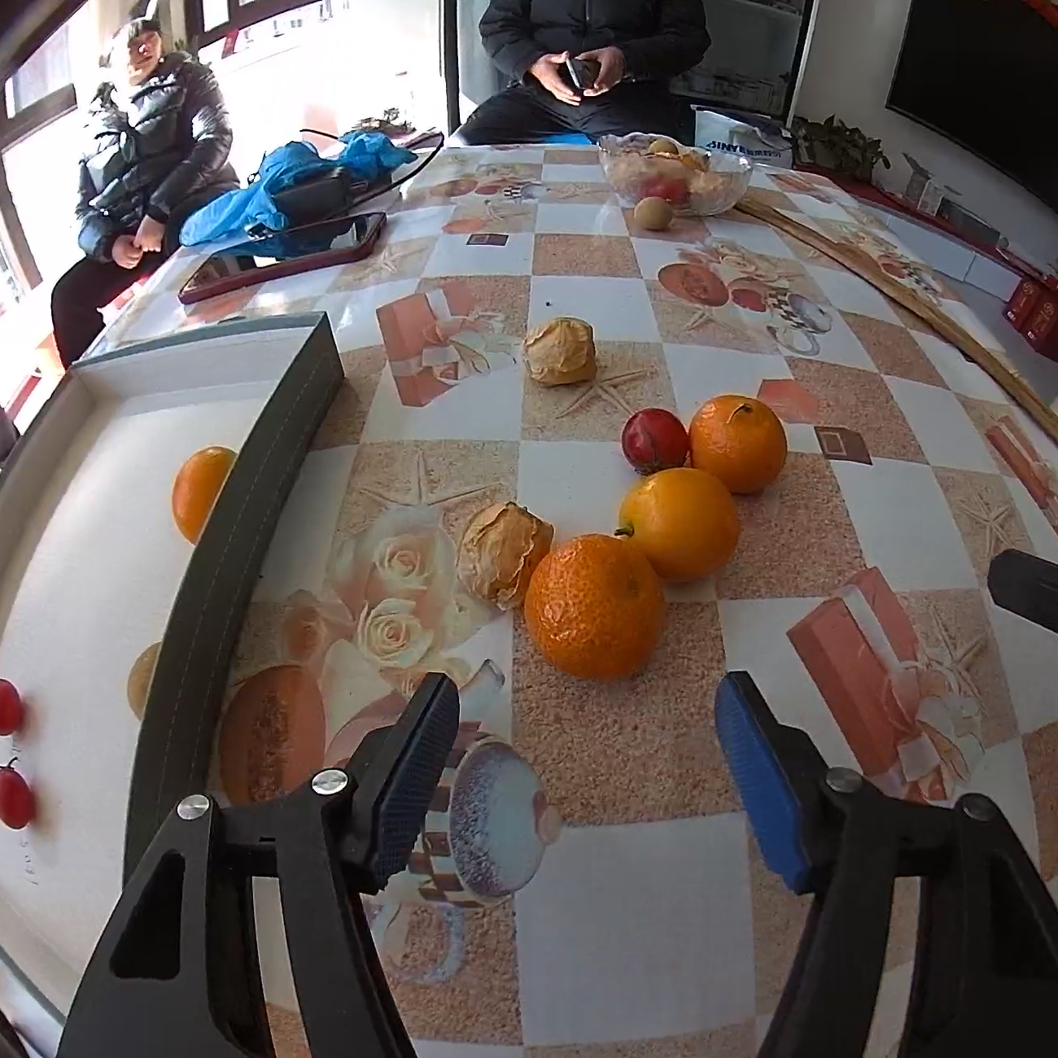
Query: depth check: moving the tangerine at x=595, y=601 to the tray at x=264, y=380, does it go closer to the camera or farther from it?
Result: farther
Query: If you use the tray at x=264, y=380 as a reference, is the tangerine on the left or the right in the photo?
Result: right
Query: If the small red fruit at x=653, y=439 marks the destination, how far should the tangerine at x=595, y=601 travel left/right, up/down and forward/back as the camera sees it? I need it in centimetres.
Result: right 2.1, up 5.0 and forward 4.6
Query: To be placed on the tangerine, does the tray at x=264, y=380 have to go down or up in the frame?
Result: down
Query: Is the tangerine narrow enough to go between the gripper's fingers at their full opening of 2 centimetres? Reply YES or NO.
Result: NO
